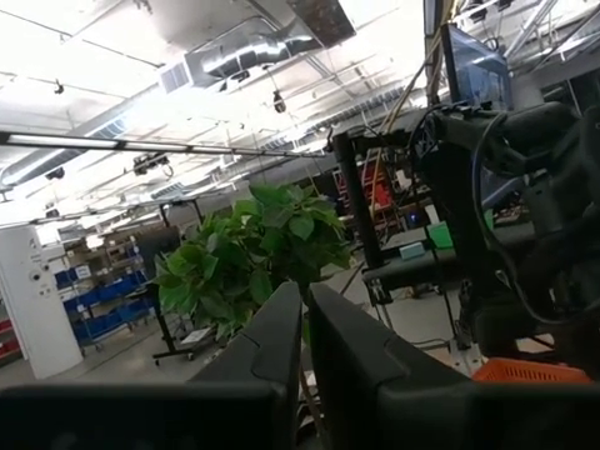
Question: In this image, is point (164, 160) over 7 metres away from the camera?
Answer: no

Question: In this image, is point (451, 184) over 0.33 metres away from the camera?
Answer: yes

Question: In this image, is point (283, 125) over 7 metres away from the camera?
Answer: no

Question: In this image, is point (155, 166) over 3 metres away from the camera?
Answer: yes

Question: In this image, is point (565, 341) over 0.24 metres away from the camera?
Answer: yes

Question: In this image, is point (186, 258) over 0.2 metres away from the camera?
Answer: yes

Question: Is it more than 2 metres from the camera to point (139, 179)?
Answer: yes

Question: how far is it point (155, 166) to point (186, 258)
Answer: The distance is about 4.81 metres.

